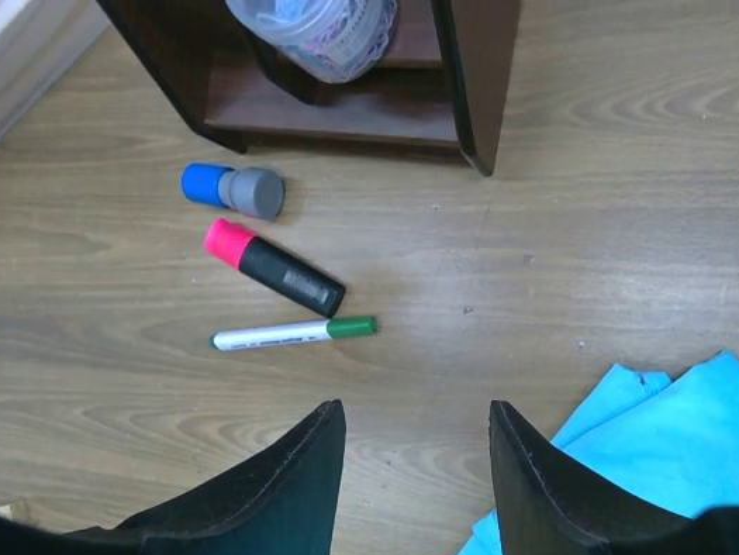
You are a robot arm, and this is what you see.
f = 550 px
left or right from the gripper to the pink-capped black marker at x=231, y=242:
Left
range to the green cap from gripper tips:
8 inches
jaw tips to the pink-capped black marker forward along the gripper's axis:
8 inches
